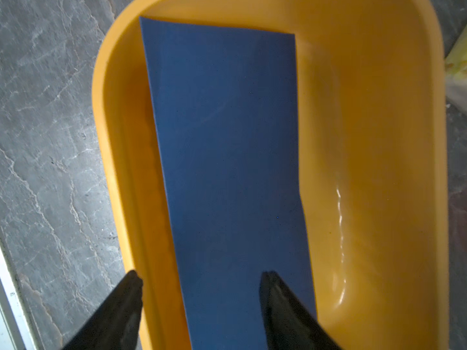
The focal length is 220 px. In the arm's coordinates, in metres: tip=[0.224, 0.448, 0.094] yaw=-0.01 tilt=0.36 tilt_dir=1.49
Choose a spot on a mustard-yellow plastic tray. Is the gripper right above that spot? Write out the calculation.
Mustard-yellow plastic tray: at (388, 53)
Spot straight below the gripper: (207, 252)
Gap right in the picture ≈ 0.097 m
Gap up in the picture ≈ 0.101 m
Picture right, in the arm's axes = (cos(yaw), sin(yaw)) = (cos(-0.01), sin(-0.01)) = (1.000, -0.010)
Picture up, in the arm's axes = (-sin(yaw), cos(yaw)) = (0.010, 1.000)
Move = gap right × picture right + gap up × picture up = 0.097 × (1.000, -0.010) + 0.101 × (0.010, 1.000) = (0.098, 0.100) m
Target = tip + move = (0.224, 0.448) + (0.098, 0.100) = (0.322, 0.548) m
Distance to move = √(0.098² + 0.100²) = 0.140 m
Lined up (within 0.02 m)? 0.140 ≥ 0.02, so no
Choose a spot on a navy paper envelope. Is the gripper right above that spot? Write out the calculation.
Navy paper envelope: at (222, 74)
Spot straight below the gripper: (207, 252)
Gap right in the picture ≈ 0.008 m
Gap up in the picture ≈ 0.090 m
Picture right, in the arm's axes = (cos(yaw), sin(yaw)) = (cos(-0.01), sin(-0.01)) = (1.000, -0.010)
Picture up, in the arm's axes = (-sin(yaw), cos(yaw)) = (0.010, 1.000)
Move = gap right × picture right + gap up × picture up = 0.008 × (1.000, -0.010) + 0.090 × (0.010, 1.000) = (0.009, 0.090) m
Target = tip + move = (0.224, 0.448) + (0.009, 0.090) = (0.233, 0.538) m
Distance to move = √(0.009² + 0.090²) = 0.090 m
Lined up (within 0.02 m)? 0.090 ≥ 0.02, so no
